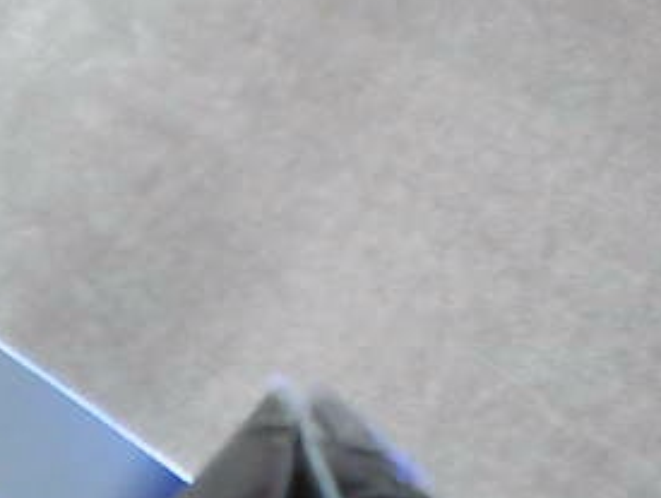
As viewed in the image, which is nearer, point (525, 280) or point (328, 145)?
point (525, 280)

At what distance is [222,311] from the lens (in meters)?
0.399

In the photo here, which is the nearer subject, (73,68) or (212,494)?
(212,494)

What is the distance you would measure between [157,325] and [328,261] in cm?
7.0

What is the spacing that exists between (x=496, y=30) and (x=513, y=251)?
87mm

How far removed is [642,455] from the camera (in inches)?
13.31

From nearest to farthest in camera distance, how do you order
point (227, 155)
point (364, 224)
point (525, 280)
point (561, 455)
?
point (561, 455), point (525, 280), point (364, 224), point (227, 155)

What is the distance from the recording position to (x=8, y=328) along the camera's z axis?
16.81 inches

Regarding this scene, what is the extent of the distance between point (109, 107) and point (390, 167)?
12.8 cm

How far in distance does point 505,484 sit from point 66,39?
265 mm

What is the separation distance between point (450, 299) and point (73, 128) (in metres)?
0.180

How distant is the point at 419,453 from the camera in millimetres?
359

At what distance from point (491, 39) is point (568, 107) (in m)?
0.041

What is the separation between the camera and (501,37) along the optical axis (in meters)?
0.400

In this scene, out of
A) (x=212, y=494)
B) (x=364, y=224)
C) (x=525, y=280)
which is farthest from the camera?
(x=364, y=224)

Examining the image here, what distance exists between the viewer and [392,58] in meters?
0.411

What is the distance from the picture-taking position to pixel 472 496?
0.350 metres

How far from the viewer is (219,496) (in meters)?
0.102

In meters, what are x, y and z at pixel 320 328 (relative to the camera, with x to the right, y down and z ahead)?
(-0.003, 0.028, 0.385)

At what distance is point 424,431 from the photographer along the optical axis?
36.1cm

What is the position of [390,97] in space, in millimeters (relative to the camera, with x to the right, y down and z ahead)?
(23, -57, 405)

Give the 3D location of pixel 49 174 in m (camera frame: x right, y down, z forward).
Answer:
(-0.116, -0.031, 0.444)

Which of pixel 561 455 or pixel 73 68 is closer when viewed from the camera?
pixel 561 455
